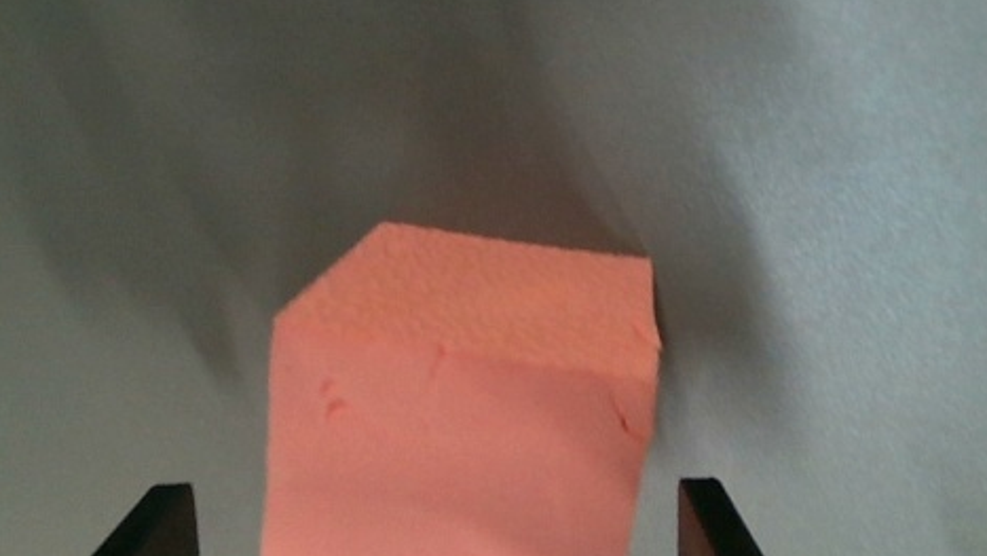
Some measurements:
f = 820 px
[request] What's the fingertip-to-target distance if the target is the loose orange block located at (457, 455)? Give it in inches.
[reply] The Euclidean distance from the gripper fingertips to the loose orange block located at (457, 455) is 2.0 in.
